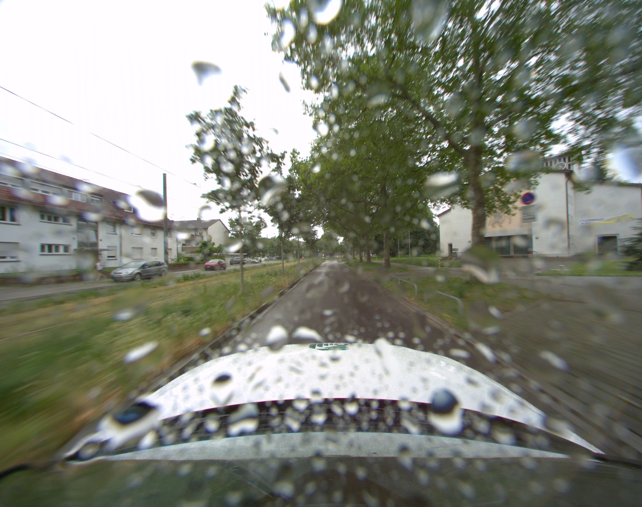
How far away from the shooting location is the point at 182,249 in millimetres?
57392

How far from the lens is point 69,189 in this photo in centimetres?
2350

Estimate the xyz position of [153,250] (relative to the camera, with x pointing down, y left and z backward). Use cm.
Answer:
(-17, 2382, -3320)

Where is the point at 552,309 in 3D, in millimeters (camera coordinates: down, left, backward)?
(1411, -5649, -5977)

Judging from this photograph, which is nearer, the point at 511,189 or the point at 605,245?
the point at 511,189

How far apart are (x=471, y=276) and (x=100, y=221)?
113 feet

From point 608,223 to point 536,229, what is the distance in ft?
34.1

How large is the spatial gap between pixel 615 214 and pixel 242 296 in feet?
174

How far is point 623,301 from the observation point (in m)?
6.52

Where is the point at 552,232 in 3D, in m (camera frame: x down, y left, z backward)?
(-2.85, -32.69, -34.55)

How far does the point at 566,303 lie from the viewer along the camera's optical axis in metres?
6.60

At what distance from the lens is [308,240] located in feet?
101

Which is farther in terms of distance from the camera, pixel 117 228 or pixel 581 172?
pixel 117 228

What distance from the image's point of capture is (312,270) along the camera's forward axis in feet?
77.6

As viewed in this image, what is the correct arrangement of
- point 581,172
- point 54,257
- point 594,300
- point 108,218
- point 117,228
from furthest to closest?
point 117,228
point 108,218
point 54,257
point 581,172
point 594,300

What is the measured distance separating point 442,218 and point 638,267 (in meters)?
44.5

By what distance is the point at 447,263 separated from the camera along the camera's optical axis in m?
23.8

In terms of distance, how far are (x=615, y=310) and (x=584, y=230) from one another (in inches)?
1834

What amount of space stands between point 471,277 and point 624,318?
4.98 m

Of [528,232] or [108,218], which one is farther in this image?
[528,232]

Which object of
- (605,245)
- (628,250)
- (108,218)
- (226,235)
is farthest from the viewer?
(226,235)

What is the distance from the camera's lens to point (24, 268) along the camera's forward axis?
760 inches

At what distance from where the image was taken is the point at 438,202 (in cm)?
2387
